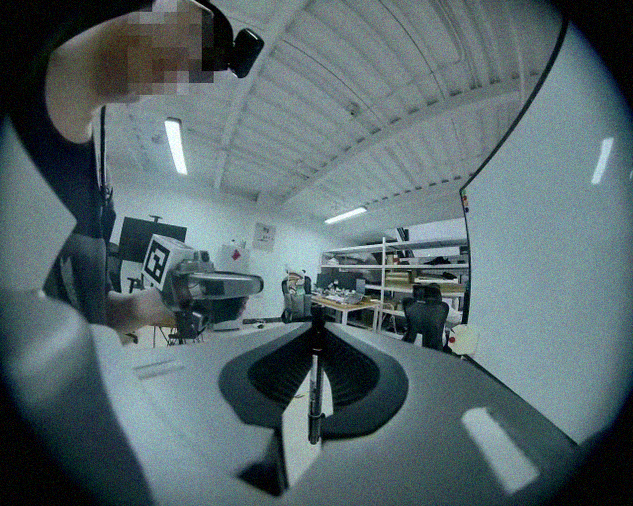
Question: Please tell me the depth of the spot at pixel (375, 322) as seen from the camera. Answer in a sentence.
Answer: Relative to the camera, the spot at pixel (375, 322) sits at a depth of 8 feet.

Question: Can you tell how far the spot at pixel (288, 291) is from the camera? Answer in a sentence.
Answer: The spot at pixel (288, 291) has a depth from the camera of 7 feet.

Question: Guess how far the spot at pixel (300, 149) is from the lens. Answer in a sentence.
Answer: The distance from the camera to the spot at pixel (300, 149) is 6 feet.

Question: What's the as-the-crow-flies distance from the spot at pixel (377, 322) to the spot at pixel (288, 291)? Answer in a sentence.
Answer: Measured point to point, the spot at pixel (377, 322) and the spot at pixel (288, 291) are 6 feet apart.

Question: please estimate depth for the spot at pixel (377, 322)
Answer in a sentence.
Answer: Seen from the camera, the spot at pixel (377, 322) lies at a depth of 9 feet.

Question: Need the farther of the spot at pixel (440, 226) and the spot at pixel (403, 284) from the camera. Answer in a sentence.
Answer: Looking at the spot at pixel (440, 226) and the spot at pixel (403, 284), the one further back is the spot at pixel (440, 226).

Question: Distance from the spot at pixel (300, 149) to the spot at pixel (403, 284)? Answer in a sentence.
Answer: The spot at pixel (300, 149) lies at a distance from the spot at pixel (403, 284) of about 9 feet.

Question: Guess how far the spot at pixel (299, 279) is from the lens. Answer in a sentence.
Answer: The camera's distance to the spot at pixel (299, 279) comes out to 8 feet.

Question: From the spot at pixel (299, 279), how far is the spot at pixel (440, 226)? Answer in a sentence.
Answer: The actual distance between the spot at pixel (299, 279) and the spot at pixel (440, 226) is close to 15 feet.

